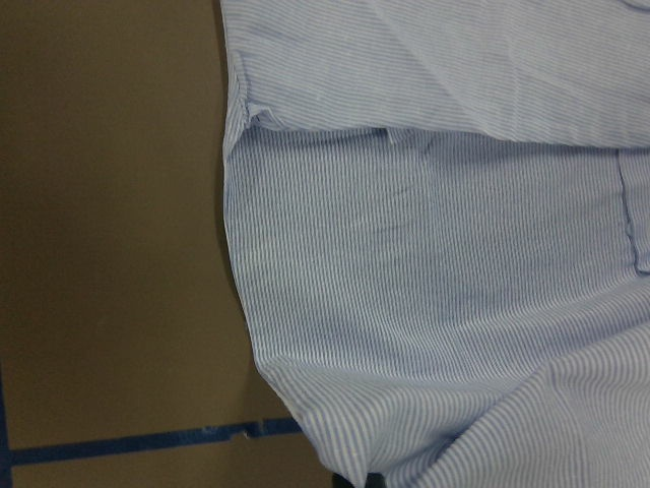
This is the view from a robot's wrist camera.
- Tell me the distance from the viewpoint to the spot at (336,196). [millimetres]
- Approximately 292 millimetres.
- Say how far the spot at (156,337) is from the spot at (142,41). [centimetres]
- It's about 17.9 centimetres.
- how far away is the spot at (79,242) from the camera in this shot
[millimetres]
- Estimated at 286 millimetres.
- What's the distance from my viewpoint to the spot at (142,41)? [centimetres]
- I'd estimate 28.5 centimetres.
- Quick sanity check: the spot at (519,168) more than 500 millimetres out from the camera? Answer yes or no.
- No
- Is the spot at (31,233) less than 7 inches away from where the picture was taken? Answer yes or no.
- No
